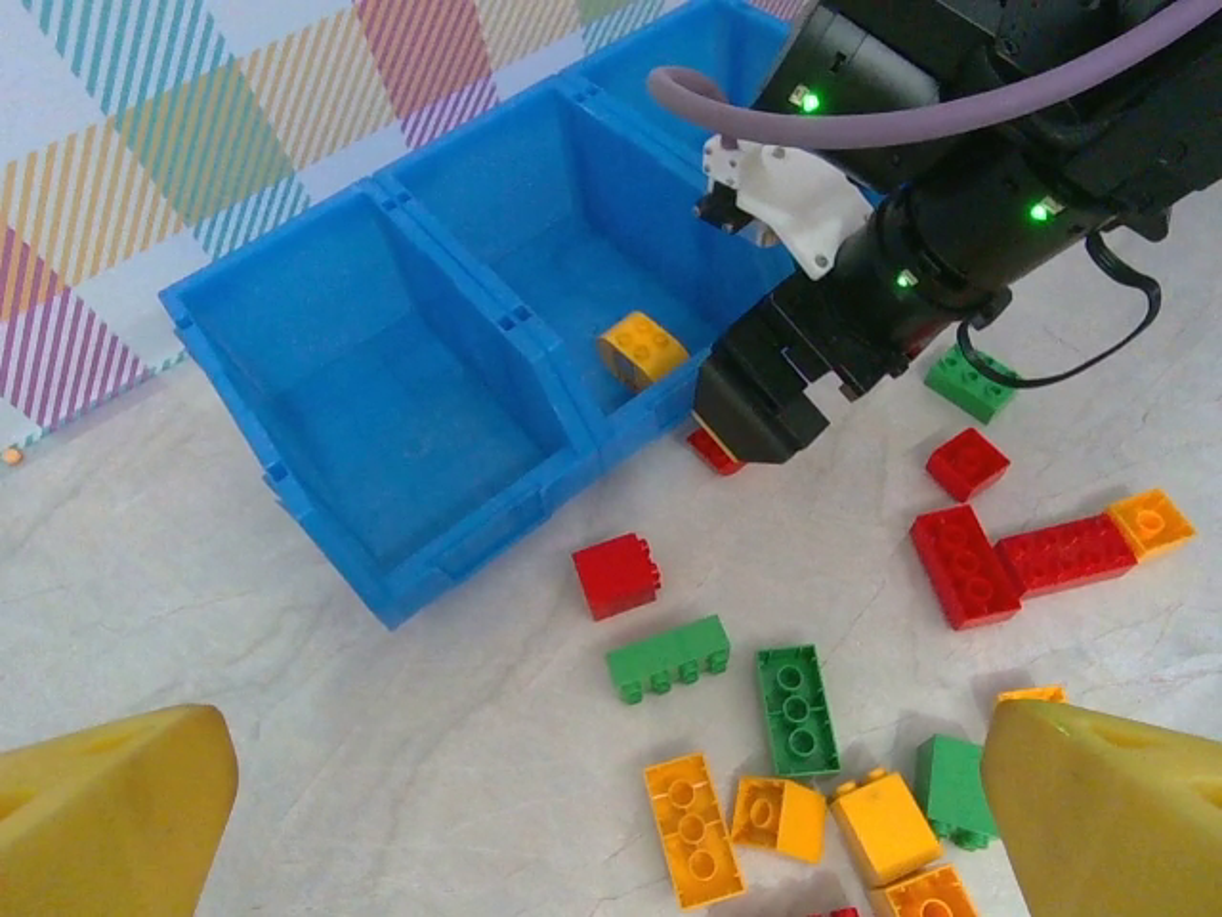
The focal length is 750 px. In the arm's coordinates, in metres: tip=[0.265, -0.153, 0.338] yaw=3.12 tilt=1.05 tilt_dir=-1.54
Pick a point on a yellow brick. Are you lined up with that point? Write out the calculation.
Yellow brick: at (888, 835)
Spot straight below the gripper: (670, 904)
Gap right in the image ≈ 0.101 m
Gap up in the image ≈ 0.023 m
Image right, in the arm's axes = (cos(yaw), sin(yaw)) = (cos(3.12), sin(3.12)) = (-1.000, 0.022)
Image up, in the arm's axes = (-sin(yaw), cos(yaw)) = (-0.022, -1.000)
Move = gap right * image right + gap up * image up = 0.101 * (-1.000, 0.022) + 0.023 * (-0.022, -1.000) = (-0.102, -0.021) m
Target = tip + move = (0.265, -0.153) + (-0.102, -0.021) = (0.163, -0.174) m
Length of the move = sqrt((-0.102)^2 + (-0.021)^2) = 0.104 m
Lined up (within 0.02 m)? 0.104 >= 0.02, so no
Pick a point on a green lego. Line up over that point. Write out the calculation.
Green lego: at (791, 682)
Spot straight below the gripper: (670, 904)
Gap right in the image ≈ 0.070 m
Gap up in the image ≈ 0.099 m
Image right, in the arm's axes = (cos(yaw), sin(yaw)) = (cos(3.12), sin(3.12)) = (-1.000, 0.022)
Image up, in the arm's axes = (-sin(yaw), cos(yaw)) = (-0.022, -1.000)
Move = gap right * image right + gap up * image up = 0.070 * (-1.000, 0.022) + 0.099 * (-0.022, -1.000) = (-0.072, -0.097) m
Target = tip + move = (0.265, -0.153) + (-0.072, -0.097) = (0.193, -0.250) m
Length of the move = sqrt((-0.072)^2 + (-0.097)^2) = 0.121 m
Lined up before the move (within 0.02 m)? 0.121 >= 0.02, so no
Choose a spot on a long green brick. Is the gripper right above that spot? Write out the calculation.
Long green brick: at (669, 658)
Spot straight below the gripper: (670, 904)
Gap right in the image ≈ 0.007 m
Gap up in the image ≈ 0.109 m
Image right, in the arm's axes = (cos(yaw), sin(yaw)) = (cos(3.12), sin(3.12)) = (-1.000, 0.022)
Image up, in the arm's axes = (-sin(yaw), cos(yaw)) = (-0.022, -1.000)
Move = gap right * image right + gap up * image up = 0.007 * (-1.000, 0.022) + 0.109 * (-0.022, -1.000) = (-0.009, -0.109) m
Target = tip + move = (0.265, -0.153) + (-0.009, -0.109) = (0.256, -0.262) m
Length of the move = sqrt((-0.009)^2 + (-0.109)^2) = 0.109 m
Lined up (within 0.02 m)? 0.109 >= 0.02, so no
